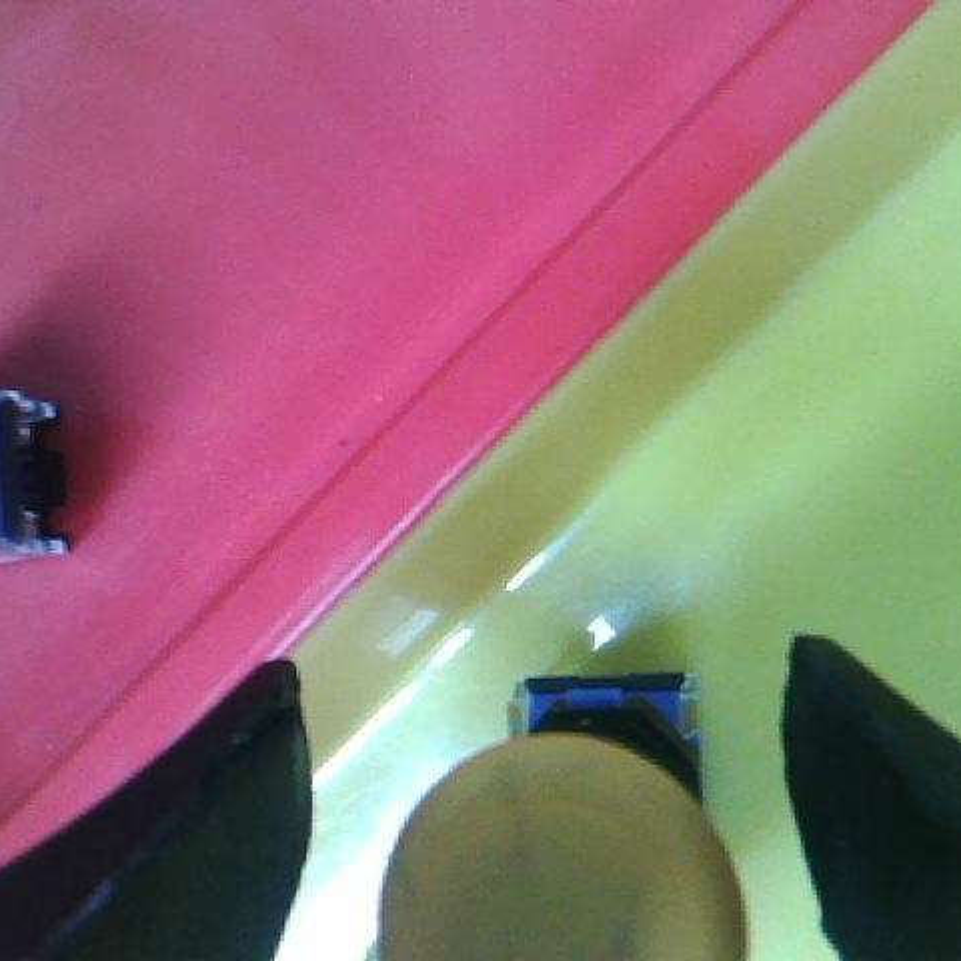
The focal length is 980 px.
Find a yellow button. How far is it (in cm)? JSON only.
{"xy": [565, 851], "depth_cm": 9.9}
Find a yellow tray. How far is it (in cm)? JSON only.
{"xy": [941, 401], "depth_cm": 16.9}
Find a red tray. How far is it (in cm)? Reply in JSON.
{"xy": [303, 241], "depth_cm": 19.1}
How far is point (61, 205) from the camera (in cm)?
20.0
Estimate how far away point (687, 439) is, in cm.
17.5
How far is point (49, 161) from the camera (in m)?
0.201
